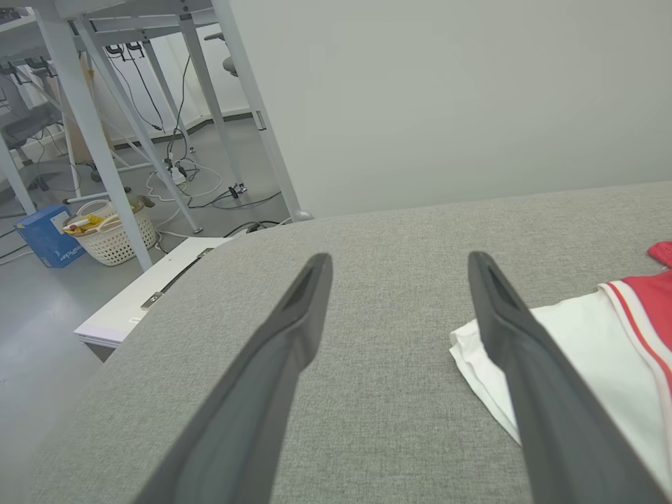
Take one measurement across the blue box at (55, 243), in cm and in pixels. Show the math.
Real size ~ 21.9 cm
Opposite edges: (37, 211), (67, 264)
Size in pixels = sqrt((67 - 37)**2 + (264 - 211)**2) = 61 px
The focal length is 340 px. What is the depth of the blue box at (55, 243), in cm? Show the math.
Depth = focal length * real size / size in pixels = 340 * 21.9 / 61 = 122.1 cm
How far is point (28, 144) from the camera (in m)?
2.143
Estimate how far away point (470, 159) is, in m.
0.620
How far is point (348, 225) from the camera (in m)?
0.418
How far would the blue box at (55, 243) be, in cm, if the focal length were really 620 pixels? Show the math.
Depth = focal length * real size / size in pixels = 620 * 21.9 / 61 = 222.6 cm
